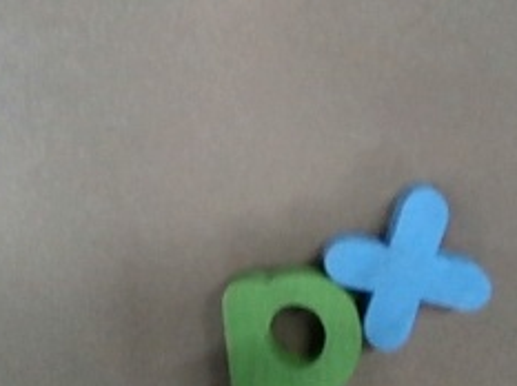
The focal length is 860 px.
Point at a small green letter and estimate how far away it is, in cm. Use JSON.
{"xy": [274, 376], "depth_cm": 15.5}
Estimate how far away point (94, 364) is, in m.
0.162
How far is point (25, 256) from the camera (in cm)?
15.9
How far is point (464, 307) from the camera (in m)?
0.153
